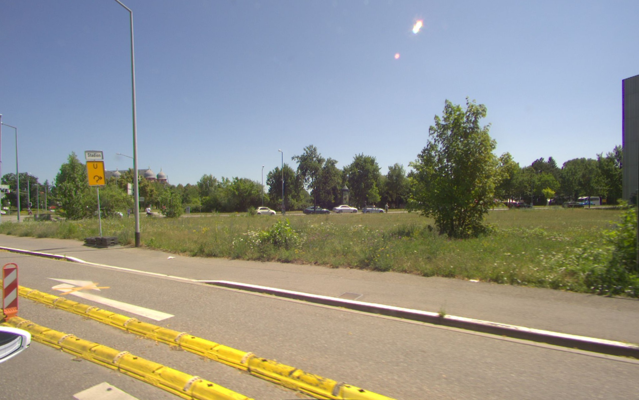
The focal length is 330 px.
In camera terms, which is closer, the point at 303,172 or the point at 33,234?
the point at 33,234

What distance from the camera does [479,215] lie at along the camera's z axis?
13.4m

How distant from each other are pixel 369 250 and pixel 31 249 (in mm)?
12111

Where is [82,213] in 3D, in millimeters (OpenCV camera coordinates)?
(-21789, 652, 30001)

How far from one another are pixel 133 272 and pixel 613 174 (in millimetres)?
93204

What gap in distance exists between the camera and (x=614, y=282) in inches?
209

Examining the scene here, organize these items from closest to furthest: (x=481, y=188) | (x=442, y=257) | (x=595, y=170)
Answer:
1. (x=442, y=257)
2. (x=481, y=188)
3. (x=595, y=170)

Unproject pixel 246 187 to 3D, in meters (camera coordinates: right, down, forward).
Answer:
(-16.51, -3.96, 73.63)

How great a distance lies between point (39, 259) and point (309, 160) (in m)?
42.1

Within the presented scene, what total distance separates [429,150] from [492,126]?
2472 mm

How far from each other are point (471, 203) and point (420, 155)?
2.62 metres

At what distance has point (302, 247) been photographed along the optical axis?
9503mm

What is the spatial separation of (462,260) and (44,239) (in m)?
17.5

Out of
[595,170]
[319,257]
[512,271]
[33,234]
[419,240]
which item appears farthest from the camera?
[595,170]

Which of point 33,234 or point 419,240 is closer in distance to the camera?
point 419,240

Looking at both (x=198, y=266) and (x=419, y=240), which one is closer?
(x=198, y=266)

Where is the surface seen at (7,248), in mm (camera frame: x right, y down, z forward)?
(-12157, 1568, 12708)

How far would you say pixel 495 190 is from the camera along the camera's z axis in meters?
13.8

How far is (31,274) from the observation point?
761cm

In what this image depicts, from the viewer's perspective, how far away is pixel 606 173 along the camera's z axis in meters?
72.1

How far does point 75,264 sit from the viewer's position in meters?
8.93

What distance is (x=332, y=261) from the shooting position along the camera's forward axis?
7.82 metres

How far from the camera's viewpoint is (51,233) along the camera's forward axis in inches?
647
